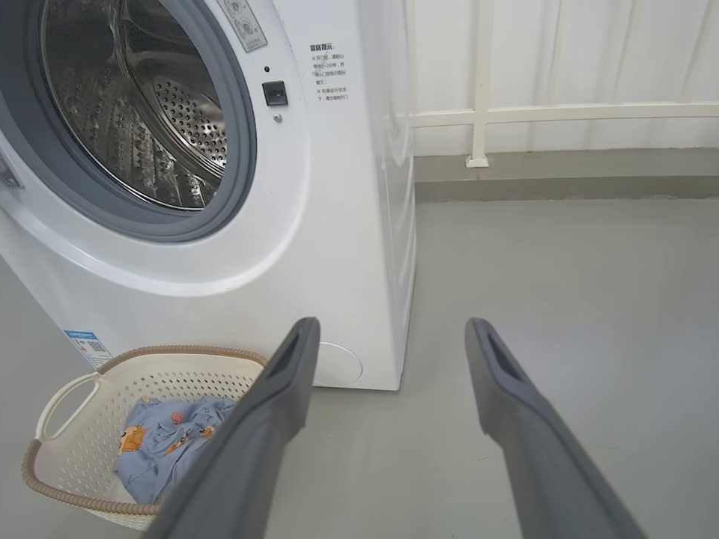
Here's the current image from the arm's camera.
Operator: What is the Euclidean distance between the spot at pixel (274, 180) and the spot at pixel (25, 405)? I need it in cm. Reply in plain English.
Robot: The distance separating the spot at pixel (274, 180) and the spot at pixel (25, 405) is roughly 67.5 centimeters.
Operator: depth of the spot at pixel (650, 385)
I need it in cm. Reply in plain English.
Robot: The distance from the camera to the spot at pixel (650, 385) is 53.4 centimeters.
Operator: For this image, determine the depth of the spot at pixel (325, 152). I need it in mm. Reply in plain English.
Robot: The spot at pixel (325, 152) appears at a camera distance of 358 millimeters.
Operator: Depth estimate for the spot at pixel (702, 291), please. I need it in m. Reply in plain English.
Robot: The range from the camera to the spot at pixel (702, 291) is 0.673 meters.
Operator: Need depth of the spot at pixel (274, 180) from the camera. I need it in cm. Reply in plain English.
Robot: From the viewpoint of this photo, the spot at pixel (274, 180) is 40.7 centimeters away.
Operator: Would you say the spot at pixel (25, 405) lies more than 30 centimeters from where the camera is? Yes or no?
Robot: Yes
